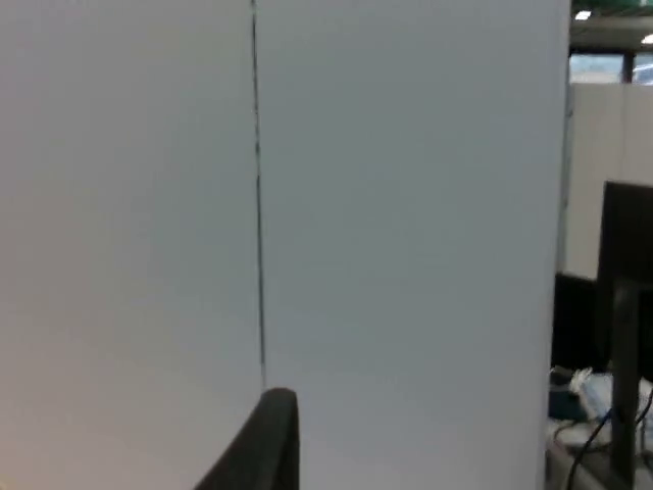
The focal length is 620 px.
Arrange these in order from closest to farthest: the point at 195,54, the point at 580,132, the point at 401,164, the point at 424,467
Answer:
1. the point at 195,54
2. the point at 401,164
3. the point at 424,467
4. the point at 580,132

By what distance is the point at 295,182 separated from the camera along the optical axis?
0.802 meters

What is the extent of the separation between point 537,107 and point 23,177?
2.141 feet

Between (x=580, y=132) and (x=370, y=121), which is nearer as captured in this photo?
(x=370, y=121)

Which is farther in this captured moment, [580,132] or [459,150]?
[580,132]

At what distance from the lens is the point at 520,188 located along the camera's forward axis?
853 mm

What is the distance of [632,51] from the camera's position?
3.682 metres

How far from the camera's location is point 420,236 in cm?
84.6

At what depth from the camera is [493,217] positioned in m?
0.857

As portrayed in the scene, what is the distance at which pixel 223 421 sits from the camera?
0.858 meters

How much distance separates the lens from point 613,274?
1.046 metres

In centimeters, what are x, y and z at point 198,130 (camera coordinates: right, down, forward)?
(-15.6, -16.3, 76.5)

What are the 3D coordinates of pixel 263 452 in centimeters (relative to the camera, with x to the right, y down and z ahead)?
(-0.9, 2.7, 8.8)

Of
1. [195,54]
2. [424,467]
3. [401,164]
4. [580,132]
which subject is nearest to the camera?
[195,54]

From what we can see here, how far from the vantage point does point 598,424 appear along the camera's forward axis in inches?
41.73

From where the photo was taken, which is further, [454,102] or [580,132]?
[580,132]

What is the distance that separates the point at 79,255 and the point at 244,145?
0.805 ft

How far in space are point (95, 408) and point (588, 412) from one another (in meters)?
0.826

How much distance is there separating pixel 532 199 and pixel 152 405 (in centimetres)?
58.6

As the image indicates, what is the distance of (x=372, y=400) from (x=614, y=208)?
537mm

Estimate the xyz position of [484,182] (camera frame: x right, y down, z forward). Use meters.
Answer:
(0.214, -0.109, 0.843)

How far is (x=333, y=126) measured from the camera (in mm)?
794

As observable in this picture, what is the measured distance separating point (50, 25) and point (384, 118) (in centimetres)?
40.7
